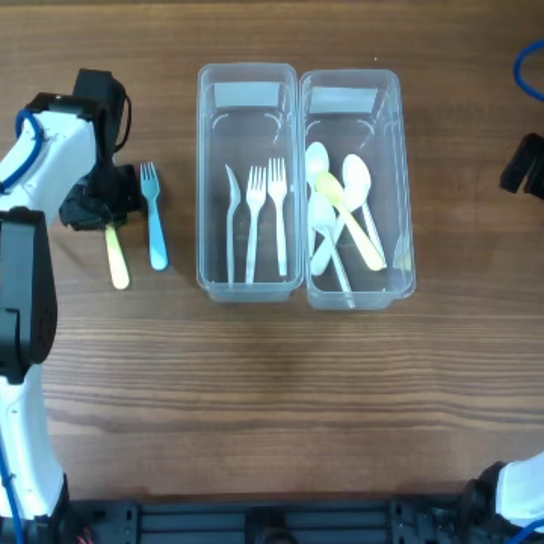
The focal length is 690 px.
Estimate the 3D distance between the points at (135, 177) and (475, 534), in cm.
57.0
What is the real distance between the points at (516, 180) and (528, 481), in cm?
33.8
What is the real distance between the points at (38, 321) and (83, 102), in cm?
26.2
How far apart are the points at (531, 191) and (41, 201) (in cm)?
52.3
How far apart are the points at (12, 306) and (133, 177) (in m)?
0.38
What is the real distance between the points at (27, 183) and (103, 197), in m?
0.25
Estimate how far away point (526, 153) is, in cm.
78.1
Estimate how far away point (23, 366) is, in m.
0.55
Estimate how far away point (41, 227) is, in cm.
52.2
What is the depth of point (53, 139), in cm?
63.0
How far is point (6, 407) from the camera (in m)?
0.58
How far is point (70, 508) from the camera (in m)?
0.71
